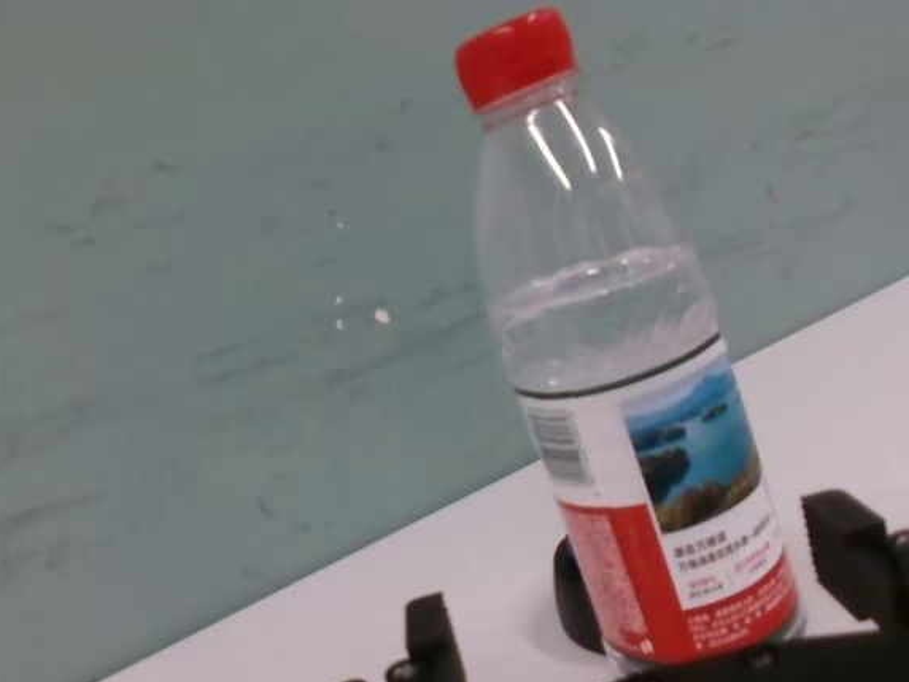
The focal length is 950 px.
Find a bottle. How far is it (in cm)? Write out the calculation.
Pixel: (615, 352)
Edge pixels: (508, 374), (716, 308)
Span in pixels = √((716 - 508)² + (374 - 308)²) = 218 px
Real span ≈ 6.2 cm
Depth = focal length · real span / span in pixels = 950 · 6.2 / 218 = 27.0 cm
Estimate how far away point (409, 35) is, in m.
0.552
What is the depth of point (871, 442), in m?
0.479
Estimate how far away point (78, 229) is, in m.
0.491
